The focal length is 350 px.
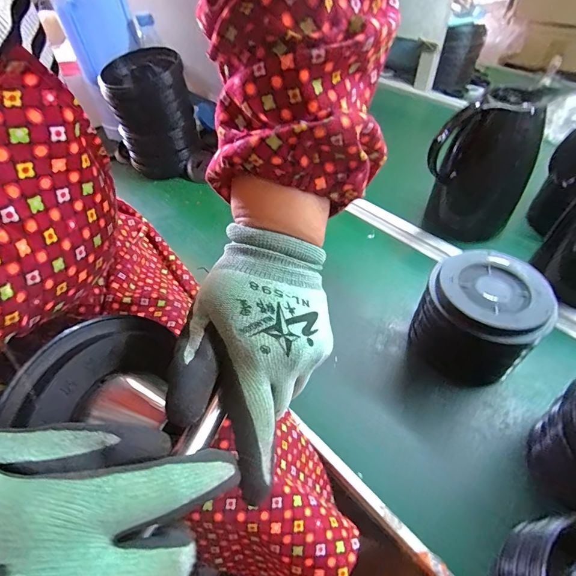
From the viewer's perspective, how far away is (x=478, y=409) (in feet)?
1.257

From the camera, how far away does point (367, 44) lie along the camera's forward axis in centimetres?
18.3

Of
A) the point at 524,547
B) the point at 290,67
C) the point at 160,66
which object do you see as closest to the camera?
the point at 290,67

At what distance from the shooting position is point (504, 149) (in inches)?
21.85

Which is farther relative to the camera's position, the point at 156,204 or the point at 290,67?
the point at 156,204

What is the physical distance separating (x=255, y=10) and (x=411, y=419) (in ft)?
1.250

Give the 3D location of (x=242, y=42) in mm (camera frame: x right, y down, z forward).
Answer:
(-24, -132, 188)

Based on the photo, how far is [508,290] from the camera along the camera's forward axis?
36.7cm

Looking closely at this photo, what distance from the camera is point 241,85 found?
0.190m

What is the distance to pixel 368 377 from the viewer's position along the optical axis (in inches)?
16.13

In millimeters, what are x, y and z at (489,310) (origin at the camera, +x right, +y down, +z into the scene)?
(200, 22, 348)

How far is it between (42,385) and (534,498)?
0.410 m

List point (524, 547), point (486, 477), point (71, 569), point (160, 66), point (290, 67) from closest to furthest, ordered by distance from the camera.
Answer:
point (71, 569)
point (290, 67)
point (524, 547)
point (486, 477)
point (160, 66)

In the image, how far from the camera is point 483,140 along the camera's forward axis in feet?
1.854

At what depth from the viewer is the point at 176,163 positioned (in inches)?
27.79

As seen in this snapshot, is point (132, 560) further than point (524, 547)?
No

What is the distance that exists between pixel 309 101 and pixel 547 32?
178.8cm

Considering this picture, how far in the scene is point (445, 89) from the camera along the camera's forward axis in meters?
0.967

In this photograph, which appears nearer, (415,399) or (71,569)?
(71,569)

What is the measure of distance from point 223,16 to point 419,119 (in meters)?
0.734

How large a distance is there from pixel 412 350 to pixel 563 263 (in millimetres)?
270

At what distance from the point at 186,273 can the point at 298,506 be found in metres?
0.283

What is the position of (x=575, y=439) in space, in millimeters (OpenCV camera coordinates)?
(241, 127, 293)
